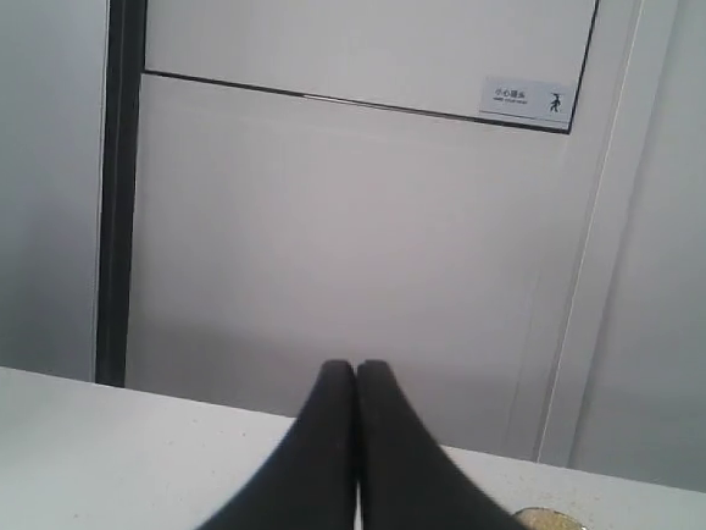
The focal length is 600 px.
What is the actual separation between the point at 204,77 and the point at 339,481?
1018 millimetres

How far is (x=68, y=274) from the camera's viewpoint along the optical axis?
1.027m

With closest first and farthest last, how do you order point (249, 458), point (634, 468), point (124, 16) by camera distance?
point (249, 458) < point (124, 16) < point (634, 468)

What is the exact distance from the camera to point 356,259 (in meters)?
1.072

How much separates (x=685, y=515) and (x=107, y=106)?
95.1cm

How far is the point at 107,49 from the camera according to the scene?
36.83 inches

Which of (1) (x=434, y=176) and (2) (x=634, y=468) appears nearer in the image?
(1) (x=434, y=176)

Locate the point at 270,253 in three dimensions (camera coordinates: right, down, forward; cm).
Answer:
(-14.9, -2.1, 107.5)

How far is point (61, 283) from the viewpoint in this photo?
1.032 m

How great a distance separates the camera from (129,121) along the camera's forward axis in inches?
39.29

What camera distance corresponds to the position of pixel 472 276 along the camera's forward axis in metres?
1.068

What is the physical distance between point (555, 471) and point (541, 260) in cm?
45.3

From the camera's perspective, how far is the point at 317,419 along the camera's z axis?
0.092 meters

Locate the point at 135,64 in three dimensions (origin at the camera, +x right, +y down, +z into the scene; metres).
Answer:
(-0.355, -0.328, 0.973)

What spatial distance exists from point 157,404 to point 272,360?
43.0 cm

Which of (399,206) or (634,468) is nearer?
(399,206)

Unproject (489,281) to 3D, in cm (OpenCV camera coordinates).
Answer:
(24.2, 2.9, 106.9)

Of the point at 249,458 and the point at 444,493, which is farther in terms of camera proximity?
the point at 249,458

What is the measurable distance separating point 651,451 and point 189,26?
110.8 cm

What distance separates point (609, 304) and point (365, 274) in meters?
0.429

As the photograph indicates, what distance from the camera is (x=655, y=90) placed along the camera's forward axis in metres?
0.967

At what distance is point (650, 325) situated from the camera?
3.522 ft

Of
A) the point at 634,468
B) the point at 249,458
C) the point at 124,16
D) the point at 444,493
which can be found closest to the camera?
the point at 444,493
